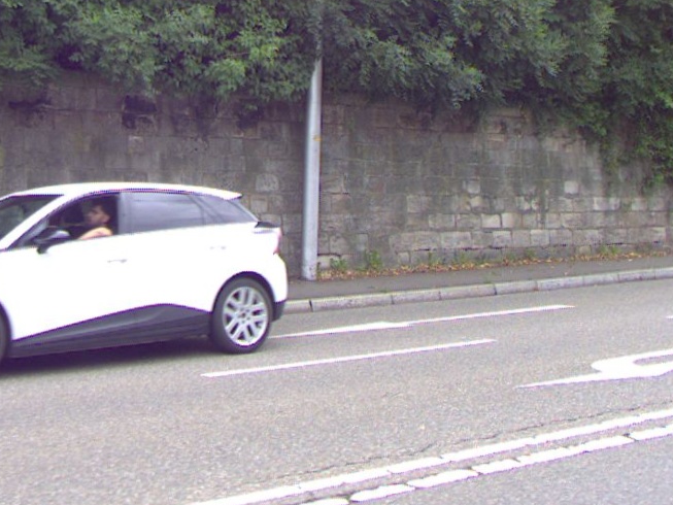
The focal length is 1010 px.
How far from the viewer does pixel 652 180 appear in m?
21.5

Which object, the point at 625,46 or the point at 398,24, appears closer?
the point at 398,24

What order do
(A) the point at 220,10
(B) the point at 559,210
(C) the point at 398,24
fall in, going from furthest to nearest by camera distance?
1. (B) the point at 559,210
2. (C) the point at 398,24
3. (A) the point at 220,10

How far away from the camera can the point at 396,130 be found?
53.3ft

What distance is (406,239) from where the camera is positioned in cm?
1624

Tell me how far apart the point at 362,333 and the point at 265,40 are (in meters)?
4.26

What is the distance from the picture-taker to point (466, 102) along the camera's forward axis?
663 inches

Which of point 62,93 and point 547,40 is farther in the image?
point 547,40

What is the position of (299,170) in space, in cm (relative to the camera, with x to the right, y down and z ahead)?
(-52, -108, 1425)

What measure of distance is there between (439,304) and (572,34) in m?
7.23

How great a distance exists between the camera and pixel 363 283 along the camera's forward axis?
1346cm

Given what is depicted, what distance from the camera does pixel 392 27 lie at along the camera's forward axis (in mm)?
15311

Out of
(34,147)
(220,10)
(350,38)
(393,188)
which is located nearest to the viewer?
(34,147)

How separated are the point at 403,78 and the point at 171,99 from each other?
3.94 meters

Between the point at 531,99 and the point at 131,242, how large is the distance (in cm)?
1153

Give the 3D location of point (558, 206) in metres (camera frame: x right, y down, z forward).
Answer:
(3.77, -0.82, 19.20)

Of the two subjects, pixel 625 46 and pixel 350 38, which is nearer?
pixel 350 38

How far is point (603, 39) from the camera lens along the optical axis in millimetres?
19095

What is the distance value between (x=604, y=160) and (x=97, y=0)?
1183 centimetres

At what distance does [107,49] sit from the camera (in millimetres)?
11022

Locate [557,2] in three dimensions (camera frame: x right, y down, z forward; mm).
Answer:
(3565, -4001, 17701)

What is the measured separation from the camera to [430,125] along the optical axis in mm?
16761

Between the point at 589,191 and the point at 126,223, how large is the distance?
1300cm
